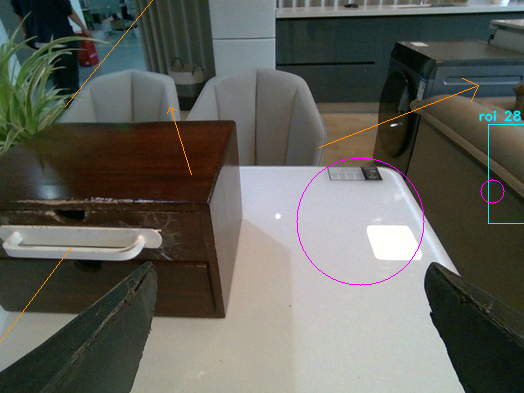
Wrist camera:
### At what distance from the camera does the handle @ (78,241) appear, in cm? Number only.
39.7

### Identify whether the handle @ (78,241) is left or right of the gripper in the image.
left

